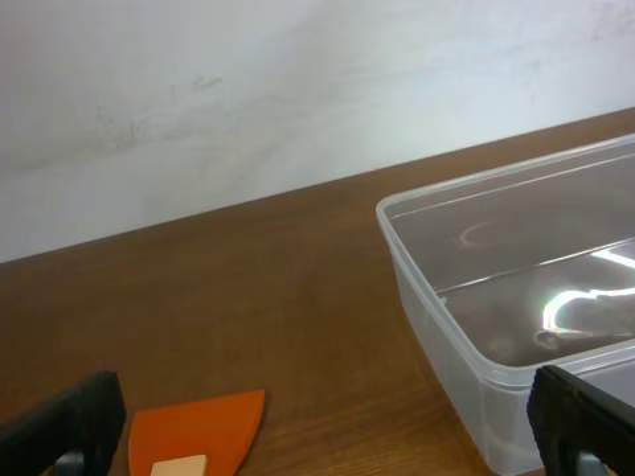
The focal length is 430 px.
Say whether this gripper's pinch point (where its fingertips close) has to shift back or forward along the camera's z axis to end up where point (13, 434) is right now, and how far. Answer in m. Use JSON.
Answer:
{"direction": "back", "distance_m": 0.029}

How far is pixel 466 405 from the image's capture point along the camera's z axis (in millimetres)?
239

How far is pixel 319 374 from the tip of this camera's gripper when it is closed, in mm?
237

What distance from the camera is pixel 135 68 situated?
528 millimetres

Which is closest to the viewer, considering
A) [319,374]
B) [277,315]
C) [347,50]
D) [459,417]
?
[459,417]

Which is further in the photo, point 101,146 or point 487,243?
point 101,146

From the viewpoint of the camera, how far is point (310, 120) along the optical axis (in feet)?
1.932

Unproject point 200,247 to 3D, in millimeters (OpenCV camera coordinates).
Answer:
(-144, 12, 535)

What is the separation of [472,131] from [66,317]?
1.901ft

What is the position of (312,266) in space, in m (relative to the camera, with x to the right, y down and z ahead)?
(-0.005, 0.030, 0.450)

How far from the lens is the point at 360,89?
1.906 ft

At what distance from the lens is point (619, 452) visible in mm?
66

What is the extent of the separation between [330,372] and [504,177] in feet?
0.656

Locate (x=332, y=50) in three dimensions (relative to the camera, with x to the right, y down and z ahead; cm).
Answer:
(2.0, -24.2, 55.4)

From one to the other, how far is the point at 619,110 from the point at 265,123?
54.7 centimetres

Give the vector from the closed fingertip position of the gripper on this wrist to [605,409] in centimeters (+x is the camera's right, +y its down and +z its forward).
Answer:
(4.6, -0.5, -2.5)

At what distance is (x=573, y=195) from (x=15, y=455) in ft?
1.255

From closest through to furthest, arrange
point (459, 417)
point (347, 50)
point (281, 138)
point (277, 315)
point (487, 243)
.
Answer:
point (459, 417) < point (487, 243) < point (277, 315) < point (347, 50) < point (281, 138)

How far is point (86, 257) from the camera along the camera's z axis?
1.896 ft

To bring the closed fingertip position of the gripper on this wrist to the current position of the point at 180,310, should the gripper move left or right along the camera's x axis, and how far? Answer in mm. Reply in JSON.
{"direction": "left", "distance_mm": 137}

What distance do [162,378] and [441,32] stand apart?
530 mm

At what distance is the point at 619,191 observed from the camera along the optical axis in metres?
0.348

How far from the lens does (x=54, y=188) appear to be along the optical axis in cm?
57.5

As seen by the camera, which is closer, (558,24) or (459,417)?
(459,417)

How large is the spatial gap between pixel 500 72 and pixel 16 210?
69.1cm

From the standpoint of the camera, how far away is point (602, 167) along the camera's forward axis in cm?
33.5

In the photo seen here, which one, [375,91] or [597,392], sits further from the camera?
[375,91]
